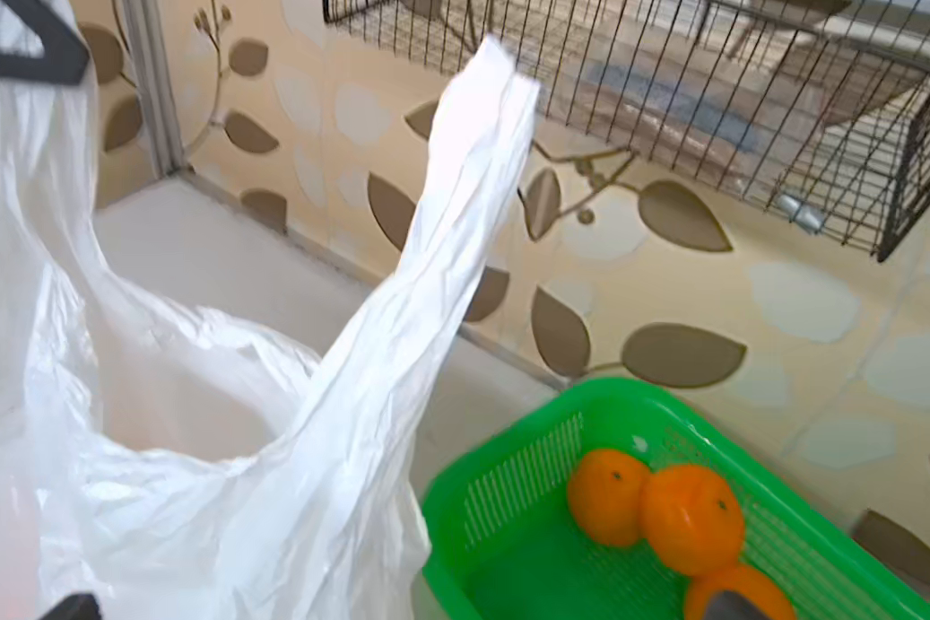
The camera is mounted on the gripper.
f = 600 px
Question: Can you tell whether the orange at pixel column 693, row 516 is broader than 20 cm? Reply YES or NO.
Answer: NO

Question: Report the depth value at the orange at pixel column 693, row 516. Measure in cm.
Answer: 44.6 cm

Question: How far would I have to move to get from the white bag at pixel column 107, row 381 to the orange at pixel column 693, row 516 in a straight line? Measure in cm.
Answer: 40.9 cm

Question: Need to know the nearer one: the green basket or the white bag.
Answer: the white bag

